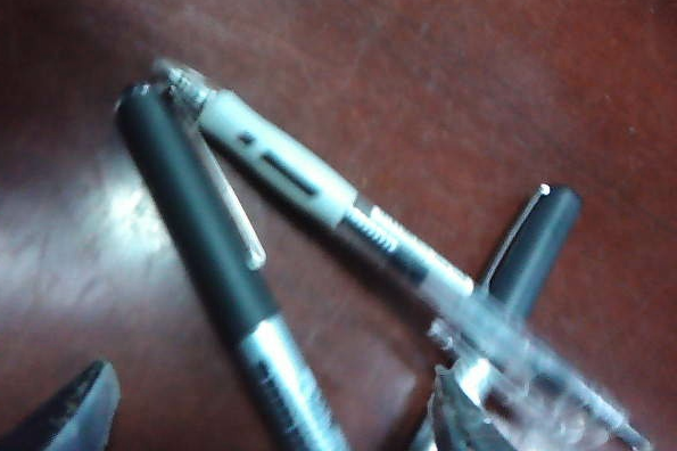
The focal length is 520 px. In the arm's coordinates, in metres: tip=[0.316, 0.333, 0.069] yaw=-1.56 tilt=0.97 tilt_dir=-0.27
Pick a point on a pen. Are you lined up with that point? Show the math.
Pen: pixel (242, 311)
Going straight down, the gripper lands at: (262, 377)
Offset right in the image: about -0.005 m
Offset up in the image: about 0.012 m
Image right, in the arm's axes = (cos(yaw), sin(yaw)) = (cos(-1.56), sin(-1.56)) = (0.011, -1.000)
Image up, in the arm's axes = (-sin(yaw), cos(yaw)) = (1.000, 0.011)
Move = offset right * image right + offset up * image up = -0.005 * (0.011, -1.000) + 0.012 * (1.000, 0.011) = (0.012, 0.005) m
New position = tip + move = (0.316, 0.333) + (0.012, 0.005) = (0.328, 0.338) m
Distance to move = sqrt(0.012^2 + 0.005^2) = 0.013 m
Lined up (within 0.02 m)? 0.013 < 0.02, so yes
